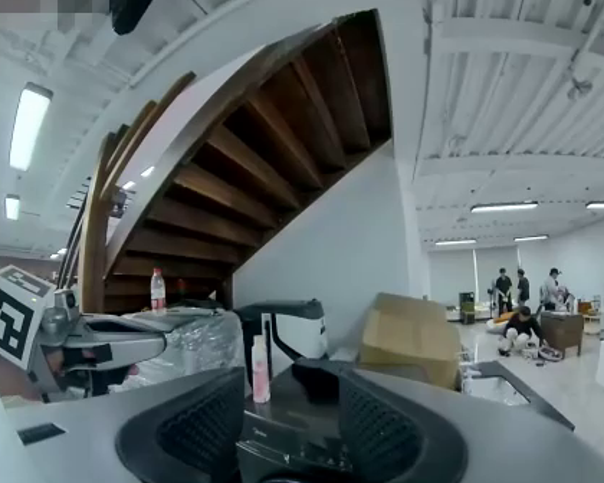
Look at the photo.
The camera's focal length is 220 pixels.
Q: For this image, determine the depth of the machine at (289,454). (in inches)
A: 17 in.
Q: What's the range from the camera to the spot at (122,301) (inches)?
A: 53 in.
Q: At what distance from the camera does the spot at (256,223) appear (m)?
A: 1.85 m.
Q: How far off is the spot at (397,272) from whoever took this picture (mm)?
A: 1687 mm.
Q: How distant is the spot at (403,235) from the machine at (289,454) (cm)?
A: 167 cm.
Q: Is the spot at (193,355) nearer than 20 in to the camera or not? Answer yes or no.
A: No.
